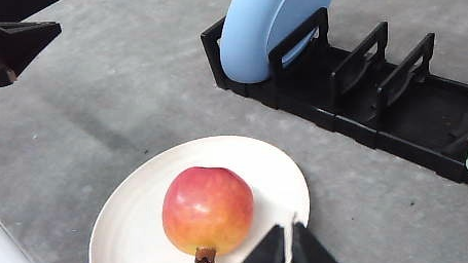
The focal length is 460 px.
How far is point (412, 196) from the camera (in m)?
0.428
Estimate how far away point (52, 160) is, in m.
0.548
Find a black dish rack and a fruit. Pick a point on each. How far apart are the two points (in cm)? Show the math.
Black dish rack: pixel (399, 109), depth: about 50.1 cm
Fruit: pixel (208, 201), depth: about 38.5 cm
Offset in the image plane: about 20.4 cm
Depth offset = 50.1 - 38.5 = 11.6 cm
Straight-line distance = sqrt(offset in the image plane^2 + depth offset^2) = sqrt(20.4^2 + 11.6^2) = 23.5 cm
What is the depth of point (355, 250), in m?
0.399
